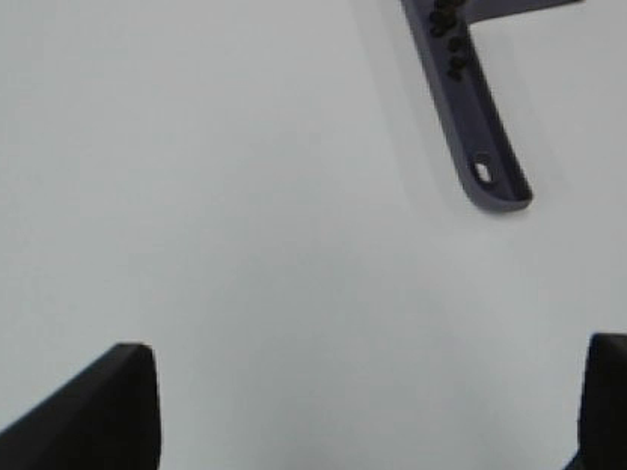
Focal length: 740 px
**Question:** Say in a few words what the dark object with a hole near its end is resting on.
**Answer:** A pale, plain surface

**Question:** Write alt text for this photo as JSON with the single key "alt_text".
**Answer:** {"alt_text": "A dark handle-like object with a hole near its end lies on a pale surface, with black gripper fingers at the lower corners."}

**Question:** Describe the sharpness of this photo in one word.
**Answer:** Blurry

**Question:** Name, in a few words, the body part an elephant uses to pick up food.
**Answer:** Its trunk

**Question:** Report the point-to-point distance between the point @ (490, 145) and pixel (18, 371). (Unit: cm) Return JSON.
**Answer:** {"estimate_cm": 25.7}

**Question:** Note to self: check how much farther pixel (44, 297) is from the camera than pixel (70, 448). (Unit: cm) Return JSON.
**Answer:** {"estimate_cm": 28.5}

**Question:** Need depth of the point @ (490, 145) from the camera. (Unit: cm) Return JSON.
**Answer:** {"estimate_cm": 39.2}

**Question:** In three-dimensional space, how far apart are pixel (525, 17) and pixel (70, 448) in cm? Return JSON.
**Answer:** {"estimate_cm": 40.2}

